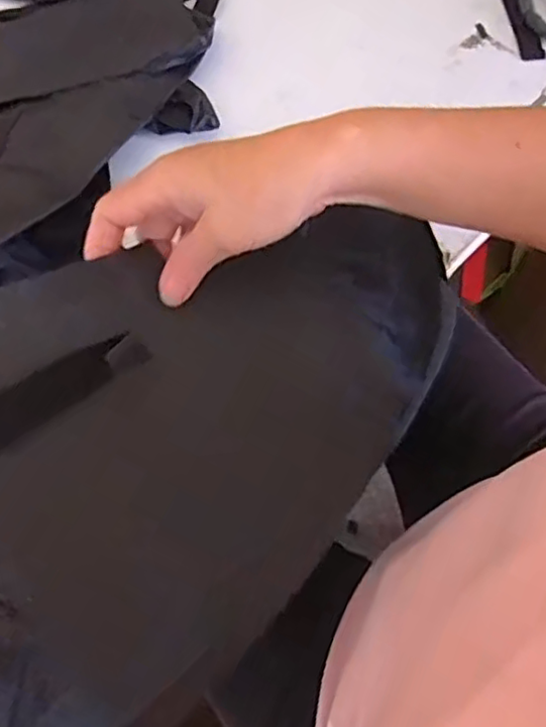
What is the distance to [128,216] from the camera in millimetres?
335

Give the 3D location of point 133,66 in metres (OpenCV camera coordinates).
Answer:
(-0.123, -0.270, 0.553)

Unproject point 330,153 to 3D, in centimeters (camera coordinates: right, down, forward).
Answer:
(2.9, -10.5, 29.9)

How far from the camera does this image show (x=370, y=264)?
47.2 centimetres

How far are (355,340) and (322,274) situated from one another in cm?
5.5

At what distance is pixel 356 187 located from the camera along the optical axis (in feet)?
1.041

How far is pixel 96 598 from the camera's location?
16.97 inches

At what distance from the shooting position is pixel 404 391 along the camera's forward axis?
0.466m

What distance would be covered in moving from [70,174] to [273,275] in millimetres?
196

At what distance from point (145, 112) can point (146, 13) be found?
102 millimetres

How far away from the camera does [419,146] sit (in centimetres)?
30.5

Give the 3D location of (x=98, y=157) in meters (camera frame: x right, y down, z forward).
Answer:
(-0.144, -0.177, 0.531)

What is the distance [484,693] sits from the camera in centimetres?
26.1

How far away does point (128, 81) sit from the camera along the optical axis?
21.48 inches

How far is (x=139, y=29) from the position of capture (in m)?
0.553

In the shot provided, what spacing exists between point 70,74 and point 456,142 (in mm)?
396

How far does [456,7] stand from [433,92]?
0.103 m
